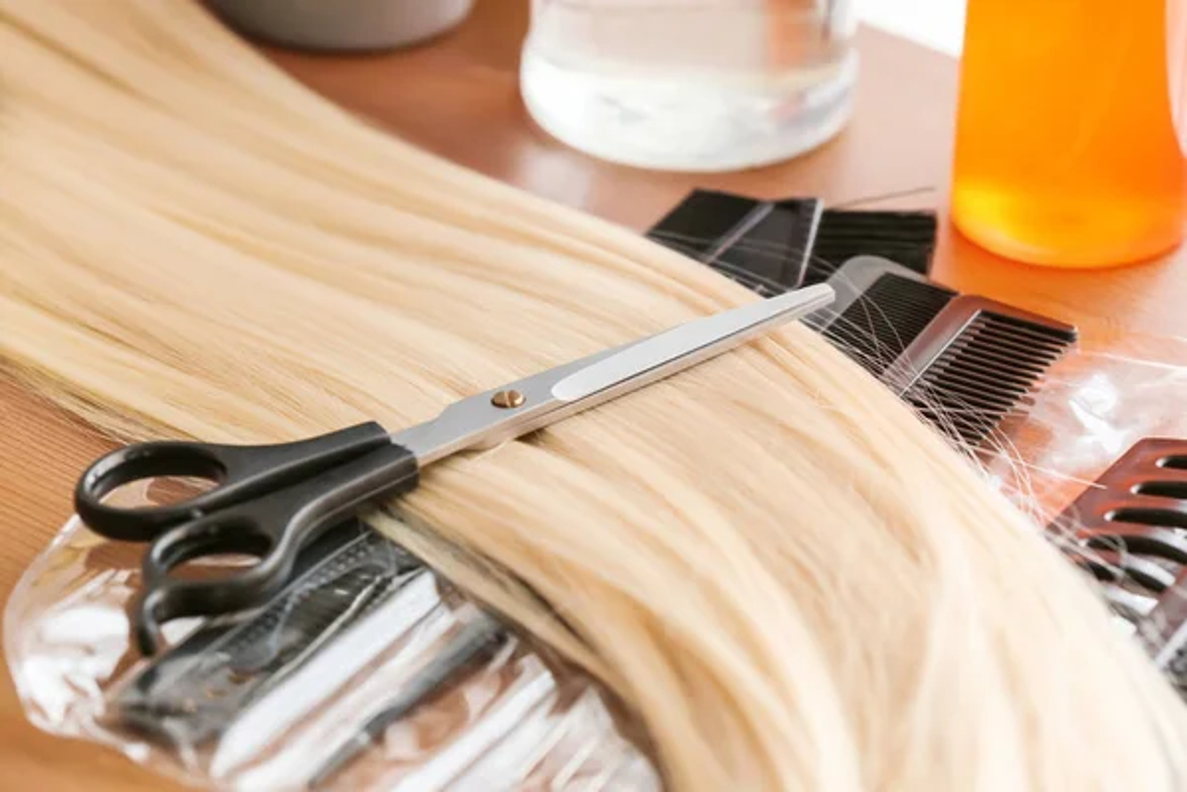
**Question:** Hey, how wide's the scissors blade near <598, 379>?
**Answer:** Approximately 0.011 meters

**Question:** How long does the hairdressing scissors measure from end to end?
**Answer:** Approximately 0.161 meters

**Question:** What's the real length of the scissors blade near <598, 379>, longest dimension?
**Answer:** Approximately 0.105 meters

